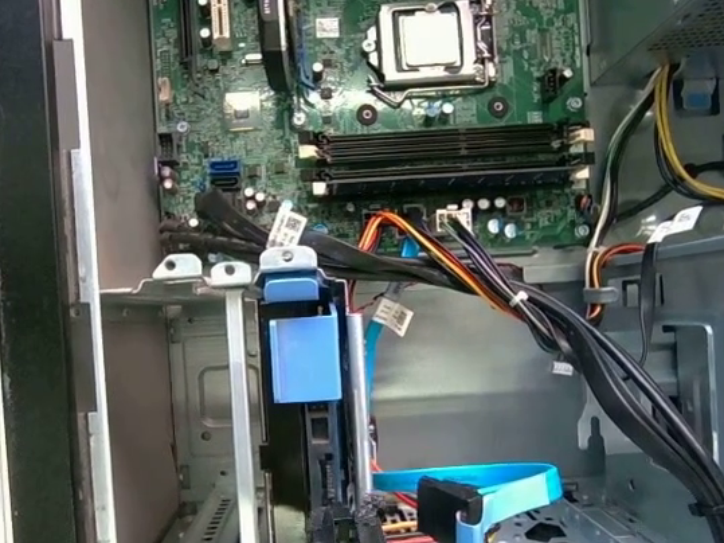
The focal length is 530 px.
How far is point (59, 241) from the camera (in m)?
0.149
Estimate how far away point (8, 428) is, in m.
0.148
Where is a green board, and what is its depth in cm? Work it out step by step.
Position in the image: (536, 27)
Opposite edges: (157, 122), (582, 122)
Apparent size = 582 - 157 = 425 px
True size ≈ 23.9 cm
Depth = focal length · true size / apparent size = 530 · 23.9 / 425 = 29.8 cm
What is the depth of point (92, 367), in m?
0.154
